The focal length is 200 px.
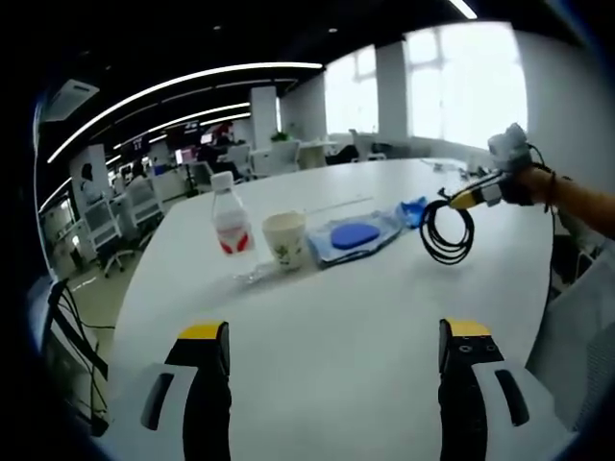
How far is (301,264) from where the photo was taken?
345 millimetres

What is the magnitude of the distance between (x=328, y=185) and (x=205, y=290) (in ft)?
1.98

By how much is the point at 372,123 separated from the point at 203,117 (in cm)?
469.4

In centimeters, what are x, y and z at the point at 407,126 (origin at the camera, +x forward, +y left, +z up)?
(248.3, -116.1, 159.6)

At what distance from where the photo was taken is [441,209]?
536 mm

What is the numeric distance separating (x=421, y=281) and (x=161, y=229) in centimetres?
78.3

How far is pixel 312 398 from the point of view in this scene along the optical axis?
155 mm

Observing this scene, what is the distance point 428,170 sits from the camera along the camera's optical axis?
3.410 feet

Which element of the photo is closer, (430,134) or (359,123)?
(430,134)

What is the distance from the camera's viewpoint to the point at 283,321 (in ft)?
0.81

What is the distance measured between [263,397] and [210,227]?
0.50 metres

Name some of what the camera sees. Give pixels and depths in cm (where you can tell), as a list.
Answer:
- paper cup (285, 239): 30.4 cm
- blue lid (353, 236): 40.3 cm
- blue packet (414, 209): 49.8 cm
- clear water bottle (231, 229)
- white table (327, 307): 26.5 cm
- black cable coil (447, 230)

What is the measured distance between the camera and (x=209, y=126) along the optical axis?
452.4cm

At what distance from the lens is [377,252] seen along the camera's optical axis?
373 mm

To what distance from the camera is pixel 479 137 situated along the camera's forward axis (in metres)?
1.65

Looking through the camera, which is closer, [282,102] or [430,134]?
[430,134]

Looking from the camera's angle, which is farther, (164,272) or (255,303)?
(164,272)

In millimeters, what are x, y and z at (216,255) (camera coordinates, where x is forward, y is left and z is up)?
(388, 237, -42)
